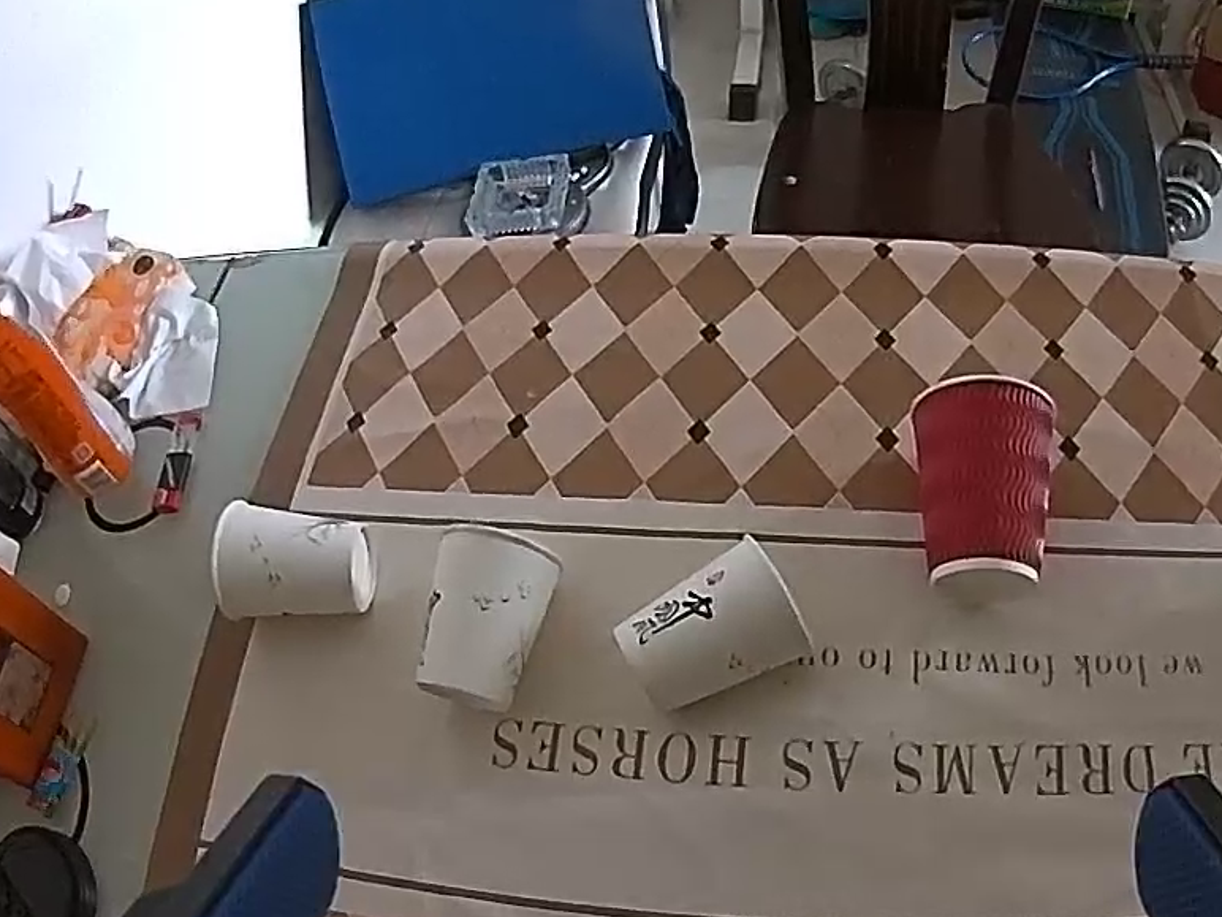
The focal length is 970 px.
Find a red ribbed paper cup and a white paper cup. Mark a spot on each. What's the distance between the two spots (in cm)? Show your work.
Red ribbed paper cup: at (982, 434), depth ≈ 53.4 cm
White paper cup: at (727, 621), depth ≈ 49.7 cm
Offset across the image ≈ 17.4 cm
Depth offset = 53.4 - 49.7 = 3.7 cm
Total distance = √(offset across the image² + depth offset²) = √(17.4² + 3.7²) = 17.8 cm
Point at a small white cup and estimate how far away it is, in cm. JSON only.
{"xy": [279, 563], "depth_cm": 52.9}
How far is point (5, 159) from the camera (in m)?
0.60
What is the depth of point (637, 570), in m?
0.59
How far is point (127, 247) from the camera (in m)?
0.71
